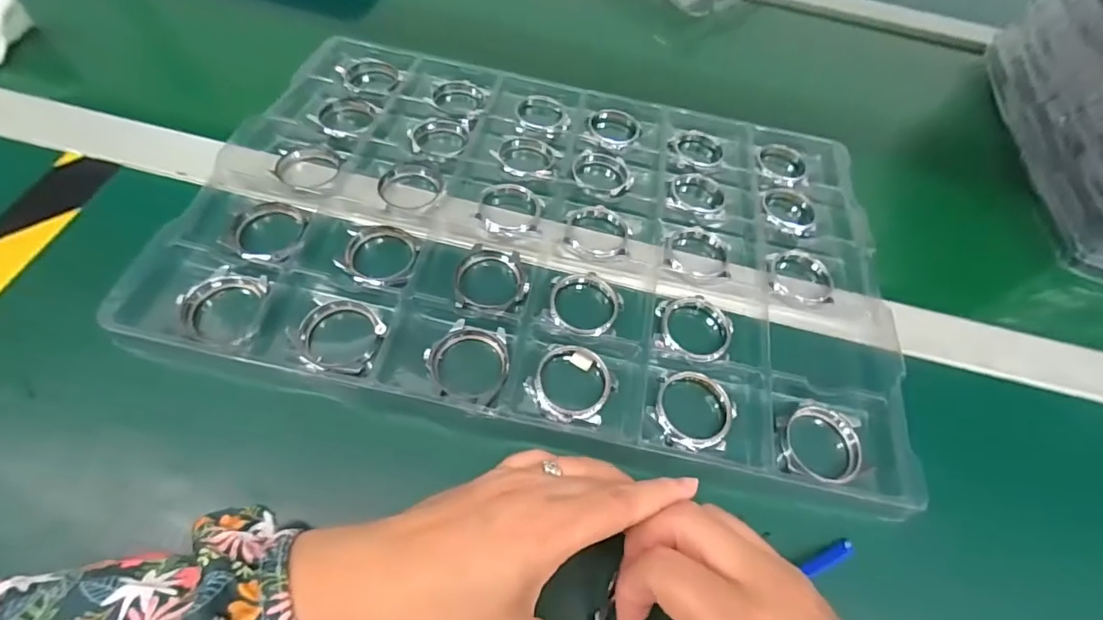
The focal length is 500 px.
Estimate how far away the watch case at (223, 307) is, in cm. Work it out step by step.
Opposite edges: (177, 303), (266, 303)
Physical span: about 5.1 cm
Apparent span = 266 - 177 = 89 px
Depth = focal length * physical span / apparent span = 500 * 5.1 / 89 = 28.7 cm
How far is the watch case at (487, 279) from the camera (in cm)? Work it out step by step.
Opposite edges: (454, 283), (529, 283)
Physical span: about 4.7 cm
Apparent span = 529 - 454 = 75 px
Depth = focal length * physical span / apparent span = 500 * 4.7 / 75 = 31.3 cm
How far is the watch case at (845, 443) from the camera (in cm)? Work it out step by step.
Opposite edges: (781, 444), (860, 444)
Physical span: about 4.6 cm
Apparent span = 860 - 781 = 79 px
Depth = focal length * physical span / apparent span = 500 * 4.6 / 79 = 29.1 cm
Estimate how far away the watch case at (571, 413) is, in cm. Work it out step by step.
Opposite edges: (528, 386), (613, 386)
Physical span: about 4.9 cm
Apparent span = 613 - 528 = 85 px
Depth = focal length * physical span / apparent span = 500 * 4.9 / 85 = 28.8 cm
